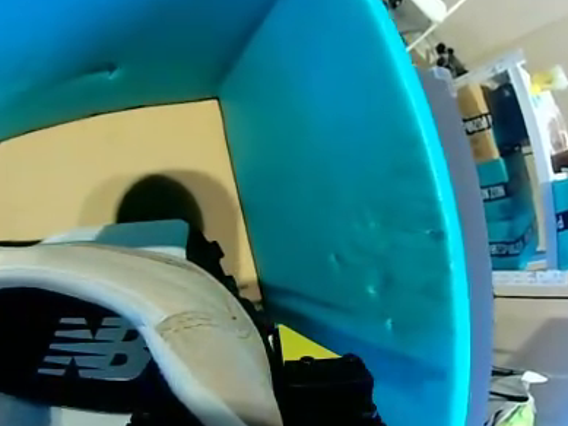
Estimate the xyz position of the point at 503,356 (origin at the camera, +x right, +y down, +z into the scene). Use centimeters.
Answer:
(135.3, 85.7, 136.5)

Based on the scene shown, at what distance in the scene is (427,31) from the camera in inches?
50.88

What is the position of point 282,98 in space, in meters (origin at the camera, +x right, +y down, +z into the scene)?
(0.000, -0.048, 0.122)

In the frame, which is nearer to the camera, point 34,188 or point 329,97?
point 329,97

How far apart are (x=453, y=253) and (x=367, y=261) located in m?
0.034

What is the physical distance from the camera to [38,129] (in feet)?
0.442

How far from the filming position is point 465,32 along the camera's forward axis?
59.17 inches

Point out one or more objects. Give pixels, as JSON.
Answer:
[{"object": "white shoe", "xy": [63, 295]}]

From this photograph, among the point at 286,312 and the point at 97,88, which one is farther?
the point at 286,312

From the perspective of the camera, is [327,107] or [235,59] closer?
[327,107]

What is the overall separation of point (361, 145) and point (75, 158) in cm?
15.4

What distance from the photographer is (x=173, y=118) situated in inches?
6.88

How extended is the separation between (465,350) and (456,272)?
1.01 inches

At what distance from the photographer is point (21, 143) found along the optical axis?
0.423ft

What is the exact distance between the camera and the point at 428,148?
0.071 m

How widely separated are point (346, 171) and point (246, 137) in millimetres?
81

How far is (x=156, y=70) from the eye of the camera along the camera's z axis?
13.2 centimetres

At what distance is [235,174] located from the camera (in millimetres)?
187
